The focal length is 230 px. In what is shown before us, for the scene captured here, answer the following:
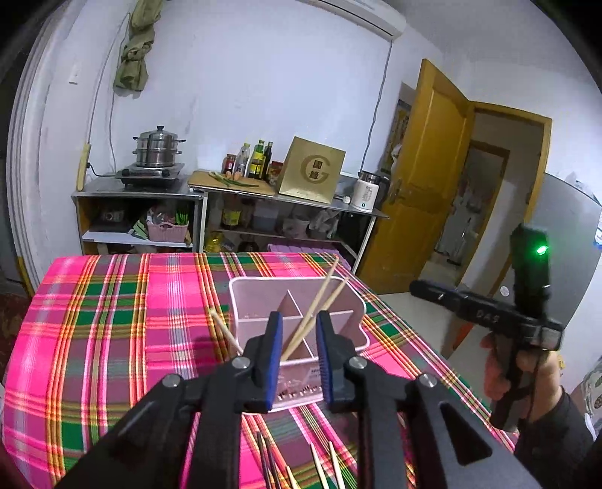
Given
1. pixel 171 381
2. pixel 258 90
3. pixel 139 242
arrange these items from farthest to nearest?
pixel 258 90 → pixel 139 242 → pixel 171 381

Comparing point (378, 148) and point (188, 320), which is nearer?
point (188, 320)

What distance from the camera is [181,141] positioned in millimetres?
1005

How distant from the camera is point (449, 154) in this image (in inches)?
56.43

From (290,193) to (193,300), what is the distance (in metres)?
0.918

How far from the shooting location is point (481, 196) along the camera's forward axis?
9.267 feet

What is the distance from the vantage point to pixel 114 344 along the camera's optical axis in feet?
0.784

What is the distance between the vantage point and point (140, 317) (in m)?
0.303

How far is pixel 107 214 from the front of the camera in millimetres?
926

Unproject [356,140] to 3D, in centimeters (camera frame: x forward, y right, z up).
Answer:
(154.8, 44.1, 89.0)

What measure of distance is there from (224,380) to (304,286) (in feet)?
0.708

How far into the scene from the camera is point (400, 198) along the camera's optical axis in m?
1.466

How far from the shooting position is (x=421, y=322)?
1.701 metres

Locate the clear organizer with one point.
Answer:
(240, 301)

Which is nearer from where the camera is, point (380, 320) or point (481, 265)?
point (380, 320)

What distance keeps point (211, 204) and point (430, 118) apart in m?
1.612

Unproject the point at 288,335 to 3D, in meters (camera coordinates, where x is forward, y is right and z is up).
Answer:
(0.241, -0.010, -0.084)

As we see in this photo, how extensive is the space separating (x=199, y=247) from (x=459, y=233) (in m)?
4.049
